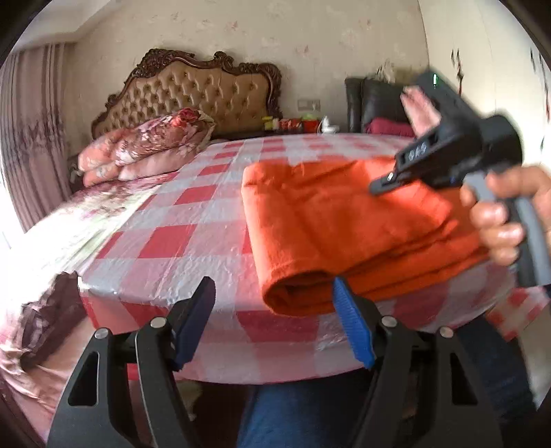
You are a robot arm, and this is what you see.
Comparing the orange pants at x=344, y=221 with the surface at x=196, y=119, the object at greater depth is the surface at x=196, y=119.
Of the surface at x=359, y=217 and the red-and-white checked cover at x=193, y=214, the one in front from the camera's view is the surface at x=359, y=217.
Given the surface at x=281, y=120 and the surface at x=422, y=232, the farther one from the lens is the surface at x=281, y=120.
